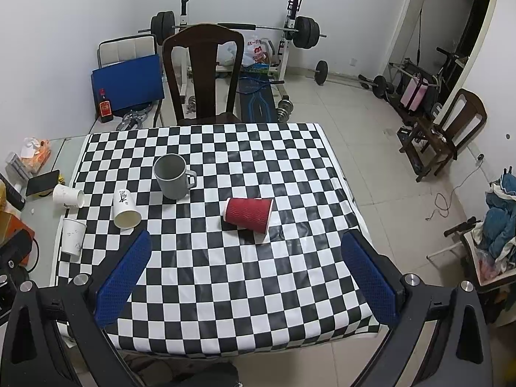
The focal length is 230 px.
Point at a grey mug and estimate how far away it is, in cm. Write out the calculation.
Location: (170, 172)
Edges: (157, 158), (187, 193)
Apparent size = sqrt((187 - 157)^2 + (193 - 158)^2) = 46 px
True size ≈ 12.4 cm
Distance = focal length * true size / apparent size = 230 * 12.4 / 46 = 62.0 cm
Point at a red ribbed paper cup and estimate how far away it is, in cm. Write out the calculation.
Location: (248, 213)
Edges: (225, 207), (269, 217)
Apparent size = sqrt((269 - 225)^2 + (217 - 207)^2) = 45 px
True size ≈ 11.0 cm
Distance = focal length * true size / apparent size = 230 * 11.0 / 45 = 56.2 cm
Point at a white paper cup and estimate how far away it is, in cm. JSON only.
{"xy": [127, 217], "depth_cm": 51.2}
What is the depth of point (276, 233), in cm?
57.4
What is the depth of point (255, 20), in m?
2.01
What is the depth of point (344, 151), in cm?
185.1
